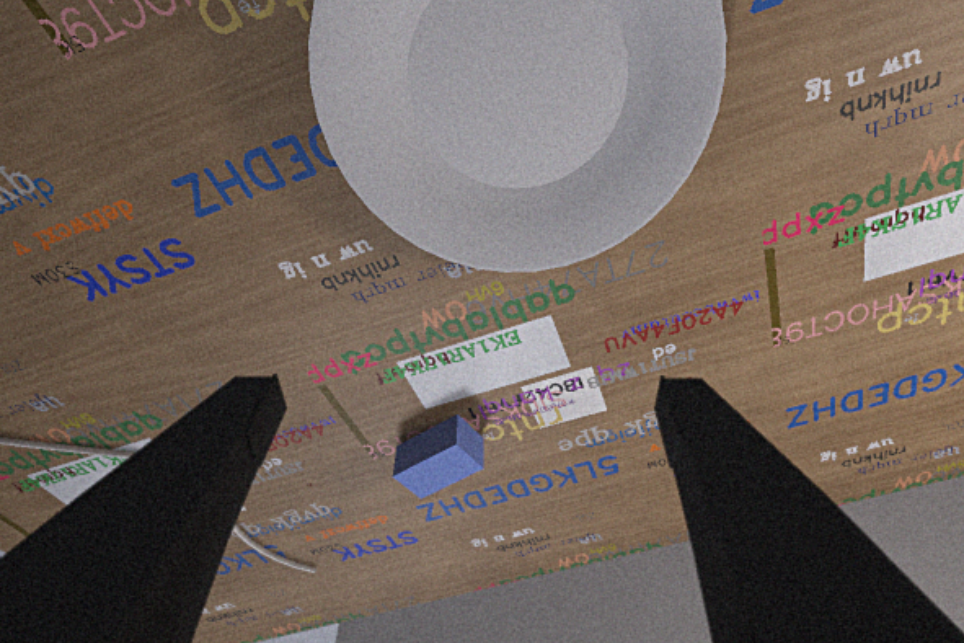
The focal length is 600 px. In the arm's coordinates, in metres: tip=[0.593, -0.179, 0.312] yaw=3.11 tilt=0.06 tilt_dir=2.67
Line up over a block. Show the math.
Block: at (439, 457)
Where the gripper would land: (475, 95)
Offset right in the picture ≈ -0.035 m
Offset up in the picture ≈ -0.241 m
Picture right, in the arm's axes = (cos(yaw), sin(yaw)) = (cos(3.11), sin(3.11)) = (-1.000, 0.032)
Picture up, in the arm's axes = (-sin(yaw), cos(yaw)) = (-0.032, -1.000)
Move = offset right × picture right + offset up × picture up = -0.035 × (-1.000, 0.032) + (-0.241) × (-0.032, -1.000) = (0.043, 0.240) m
New position = tip + move = (0.593, -0.179) + (0.043, 0.240) = (0.636, 0.061) m
Length of the move = √(0.043² + 0.240²) = 0.244 m
Lined up already (within 0.02 m)? 0.244 ≥ 0.02, so no
